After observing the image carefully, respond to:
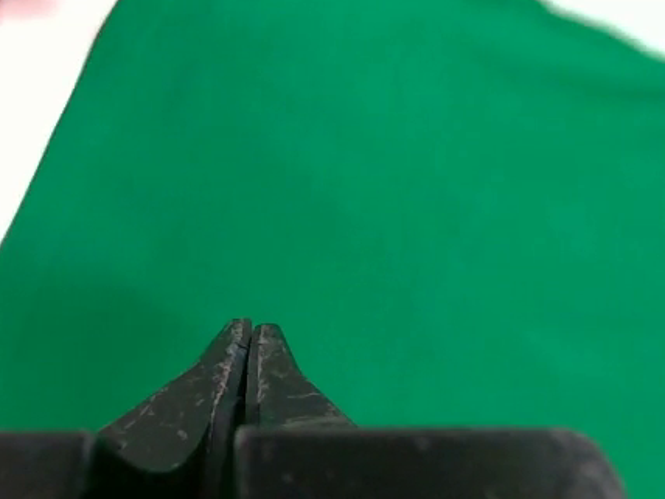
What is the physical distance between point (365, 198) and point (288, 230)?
0.119ft

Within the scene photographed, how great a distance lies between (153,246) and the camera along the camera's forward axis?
23.9cm

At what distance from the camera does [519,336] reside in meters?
0.270

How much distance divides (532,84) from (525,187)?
0.047 meters

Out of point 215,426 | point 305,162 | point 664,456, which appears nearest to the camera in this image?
point 215,426

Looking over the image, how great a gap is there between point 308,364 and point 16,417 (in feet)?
0.378

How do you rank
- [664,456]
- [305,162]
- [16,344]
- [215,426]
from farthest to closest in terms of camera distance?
[664,456], [305,162], [16,344], [215,426]

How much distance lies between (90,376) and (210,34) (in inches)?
5.84

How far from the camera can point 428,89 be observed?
274 mm

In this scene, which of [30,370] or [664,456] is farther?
[664,456]

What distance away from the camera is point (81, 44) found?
0.243 m

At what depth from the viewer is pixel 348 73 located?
0.266 m

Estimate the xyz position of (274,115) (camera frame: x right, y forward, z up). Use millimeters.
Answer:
(-25, 257, 56)

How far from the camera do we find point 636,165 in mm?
293

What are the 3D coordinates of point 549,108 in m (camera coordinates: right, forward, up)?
(0.097, 0.286, 0.064)

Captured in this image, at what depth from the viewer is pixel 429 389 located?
0.847ft

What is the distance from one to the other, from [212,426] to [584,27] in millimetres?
282

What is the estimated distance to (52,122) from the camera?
0.237 metres

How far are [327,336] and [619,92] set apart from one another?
178 millimetres

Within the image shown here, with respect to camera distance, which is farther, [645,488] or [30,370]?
[645,488]

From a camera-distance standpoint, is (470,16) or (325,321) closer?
(325,321)

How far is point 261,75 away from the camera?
10.14 inches

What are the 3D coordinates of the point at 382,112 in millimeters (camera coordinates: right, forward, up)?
(21, 268, 59)
